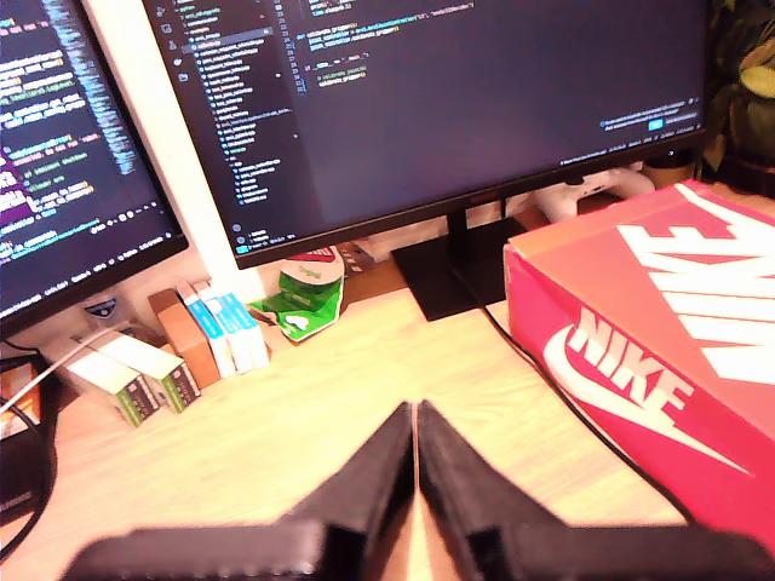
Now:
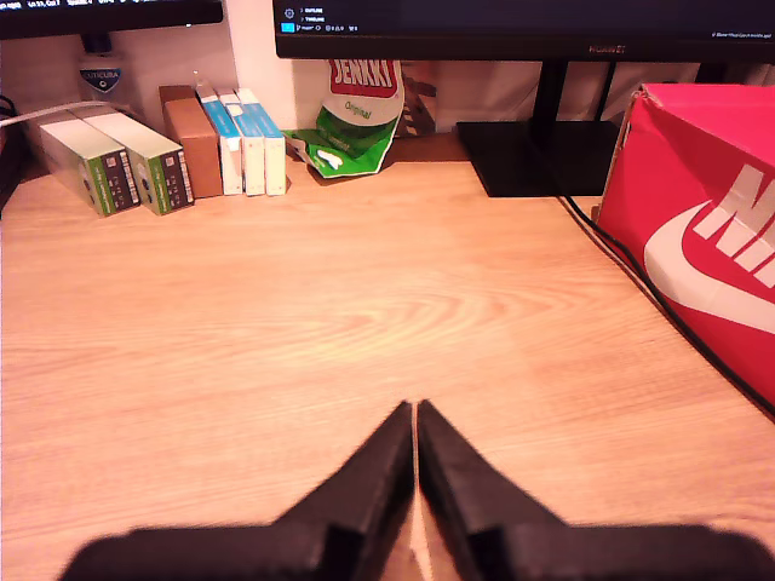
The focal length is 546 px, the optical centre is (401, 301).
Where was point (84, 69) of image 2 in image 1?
[87, 306]
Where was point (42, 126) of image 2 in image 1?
[69, 367]
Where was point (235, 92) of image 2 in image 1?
[209, 284]
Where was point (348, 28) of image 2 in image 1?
[287, 237]
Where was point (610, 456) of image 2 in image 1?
hidden
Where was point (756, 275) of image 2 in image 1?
[612, 380]
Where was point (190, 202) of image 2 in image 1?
[198, 395]
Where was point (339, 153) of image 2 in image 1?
[303, 312]
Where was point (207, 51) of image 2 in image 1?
[180, 260]
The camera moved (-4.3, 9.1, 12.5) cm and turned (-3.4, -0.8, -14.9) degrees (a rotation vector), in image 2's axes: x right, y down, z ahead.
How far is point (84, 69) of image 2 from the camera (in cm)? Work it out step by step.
Match in image 1: (87, 306)
Lens distortion: small
Without the rotation = (87, 306) rotated by (3.4, 0.8, 14.9) degrees = (109, 194)
Disparity in y = 194 - 69 = 125 px
Pixels from centre = 194 - 301 = -107 px
Depth = (focal length * move down - pixels from centre * move ahead) / disparity = (546 * 9.1 - (-107) * 12.5) / 125 = (4968.6 - (-1337.5)) / 125 = 6306.1 / 125 = 50.4 cm
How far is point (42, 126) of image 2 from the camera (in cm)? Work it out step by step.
Match in image 1: (69, 367)
Lens distortion: small
Without the rotation = (69, 367) rotated by (3.4, 0.8, 14.9) degrees = (78, 249)
Disparity in y = 249 - 126 = 123 px
Pixels from centre = 249 - 301 = -52 px
Depth = (focal length * move down - pixels from centre * move ahead) / disparity = (546 * 9.1 - (-52) * 12.5) / 123 = (4968.6 - (-650)) / 123 = 5618.6 / 123 = 45.7 cm
